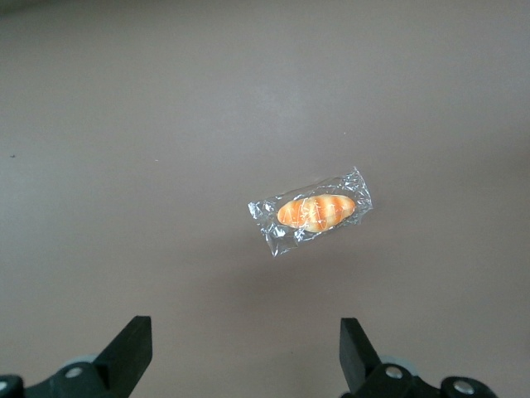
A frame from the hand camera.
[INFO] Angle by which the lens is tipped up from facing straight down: 8 deg
